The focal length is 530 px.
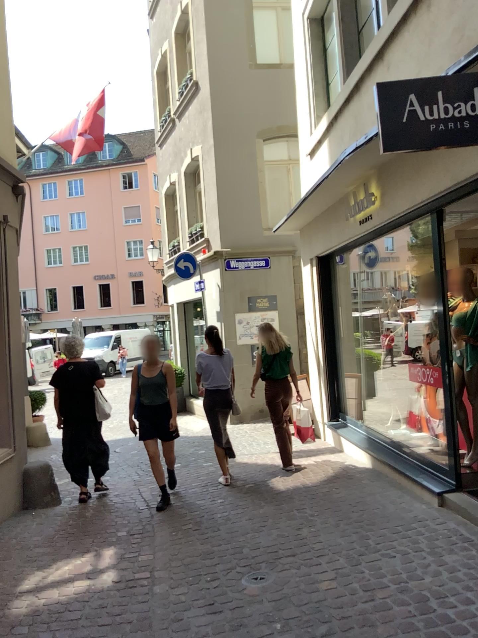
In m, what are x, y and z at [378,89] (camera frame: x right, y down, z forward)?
(0.74, -1.21, 2.83)

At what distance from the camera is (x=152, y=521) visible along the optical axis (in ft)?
15.0

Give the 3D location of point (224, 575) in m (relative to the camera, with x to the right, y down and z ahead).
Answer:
(-0.10, 1.59, 3.27)

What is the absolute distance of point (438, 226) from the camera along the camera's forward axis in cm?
407

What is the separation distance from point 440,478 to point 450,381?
2.82ft

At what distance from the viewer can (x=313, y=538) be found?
3.69 m

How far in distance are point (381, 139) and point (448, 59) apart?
111 centimetres

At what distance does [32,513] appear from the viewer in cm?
495

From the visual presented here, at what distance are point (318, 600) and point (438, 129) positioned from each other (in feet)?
8.33

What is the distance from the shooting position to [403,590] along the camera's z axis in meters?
2.81

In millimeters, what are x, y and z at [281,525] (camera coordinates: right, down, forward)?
(315, 1586, 4027)

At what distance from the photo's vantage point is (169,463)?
192 inches

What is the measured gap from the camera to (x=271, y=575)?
318 centimetres

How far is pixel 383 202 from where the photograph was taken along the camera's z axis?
15.2 feet

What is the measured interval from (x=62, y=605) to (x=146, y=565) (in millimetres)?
671

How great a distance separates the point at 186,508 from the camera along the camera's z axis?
480 centimetres
